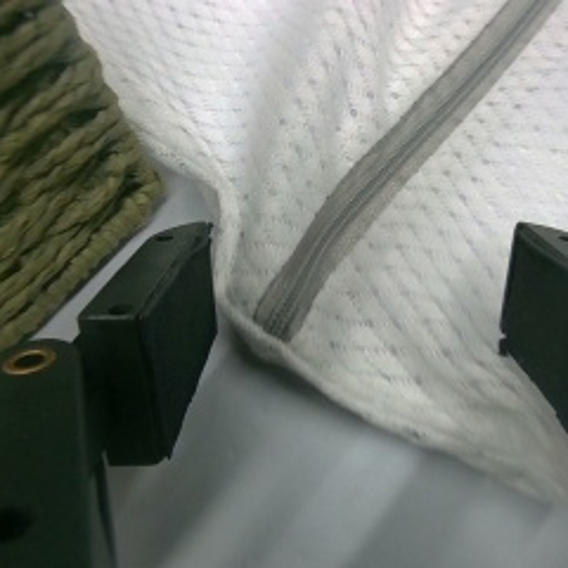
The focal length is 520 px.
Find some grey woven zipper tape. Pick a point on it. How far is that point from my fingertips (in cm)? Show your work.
Where the fingertips would meet: pixel (351, 262), depth ≈ 10.8 cm
Grey woven zipper tape: pixel (396, 143), depth ≈ 12.6 cm
Ahead = object depth - fingertip depth = 12.6 - 10.8 = 1.8 cm
Right of the fingertips ≈ 1.2 cm
Down from the fingertips ≈ -3.0 cm
Total distance = sqrt(ahead^2 + right^2 + down^2) = sqrt(1.8^2 + 1.2^2 + (-3.0)^2) = 3.7 cm
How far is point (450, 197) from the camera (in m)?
0.12
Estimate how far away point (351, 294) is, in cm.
11.0
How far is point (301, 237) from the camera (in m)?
0.11
